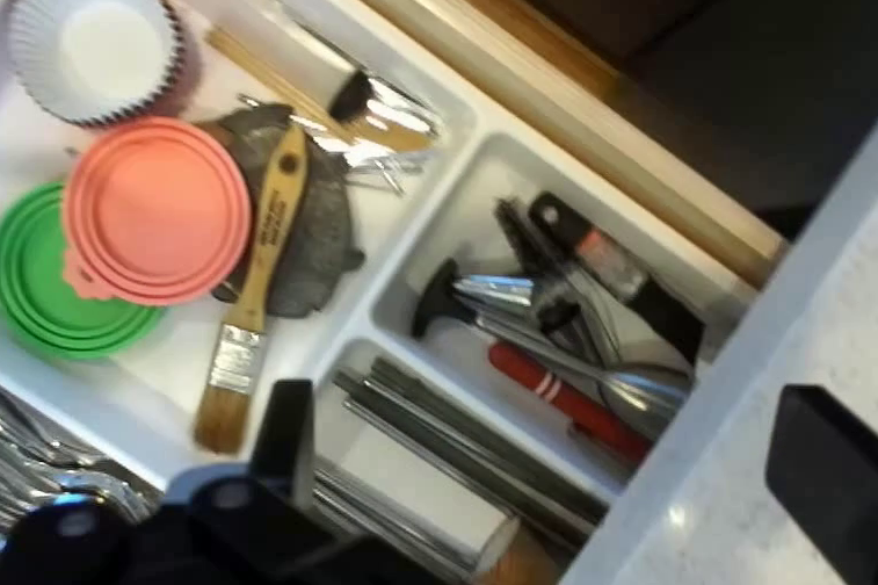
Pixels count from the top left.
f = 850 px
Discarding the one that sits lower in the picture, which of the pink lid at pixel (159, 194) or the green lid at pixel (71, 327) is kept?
the pink lid

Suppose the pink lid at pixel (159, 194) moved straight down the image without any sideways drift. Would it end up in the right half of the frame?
no

